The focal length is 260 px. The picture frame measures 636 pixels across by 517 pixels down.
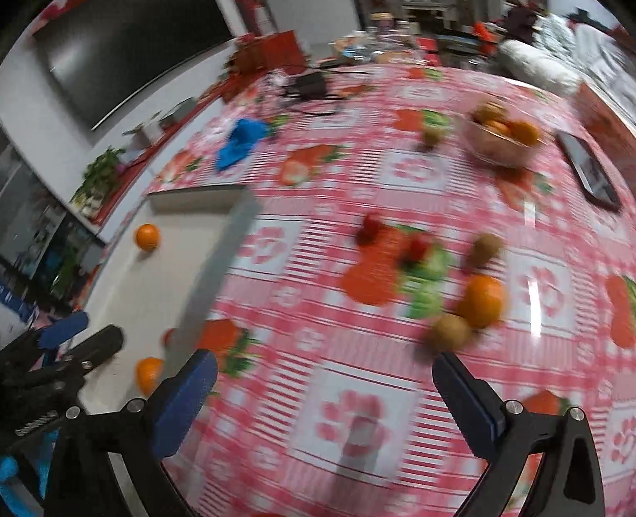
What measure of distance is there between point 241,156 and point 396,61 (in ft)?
2.181

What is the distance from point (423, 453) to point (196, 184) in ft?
1.365

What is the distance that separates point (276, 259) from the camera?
225mm

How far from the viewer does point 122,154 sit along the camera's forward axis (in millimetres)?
1252

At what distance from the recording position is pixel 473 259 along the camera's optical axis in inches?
6.87

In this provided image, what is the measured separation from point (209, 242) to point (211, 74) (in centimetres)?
259.8

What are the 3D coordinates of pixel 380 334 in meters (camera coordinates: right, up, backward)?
(0.043, -0.051, -0.166)

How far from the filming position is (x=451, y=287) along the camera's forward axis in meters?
0.171

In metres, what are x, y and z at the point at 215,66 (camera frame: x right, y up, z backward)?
(-1.018, 1.928, -1.910)

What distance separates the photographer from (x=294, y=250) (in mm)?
225

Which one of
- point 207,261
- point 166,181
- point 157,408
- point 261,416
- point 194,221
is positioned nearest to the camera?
point 157,408

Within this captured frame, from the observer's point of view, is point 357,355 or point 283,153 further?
point 283,153

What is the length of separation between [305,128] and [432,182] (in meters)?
0.214

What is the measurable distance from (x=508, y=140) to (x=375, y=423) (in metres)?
0.272

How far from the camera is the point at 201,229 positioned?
27.8cm

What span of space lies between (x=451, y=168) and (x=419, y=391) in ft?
0.722

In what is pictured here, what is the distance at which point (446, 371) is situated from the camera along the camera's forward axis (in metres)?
0.089

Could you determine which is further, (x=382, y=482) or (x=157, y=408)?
(x=382, y=482)

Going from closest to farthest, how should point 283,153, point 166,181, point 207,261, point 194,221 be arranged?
1. point 207,261
2. point 194,221
3. point 283,153
4. point 166,181

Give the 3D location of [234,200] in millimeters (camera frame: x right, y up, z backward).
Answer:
(-90, 64, -267)

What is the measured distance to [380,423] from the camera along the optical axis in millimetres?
133

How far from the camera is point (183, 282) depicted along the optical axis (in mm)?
240

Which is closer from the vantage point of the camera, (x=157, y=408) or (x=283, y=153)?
(x=157, y=408)
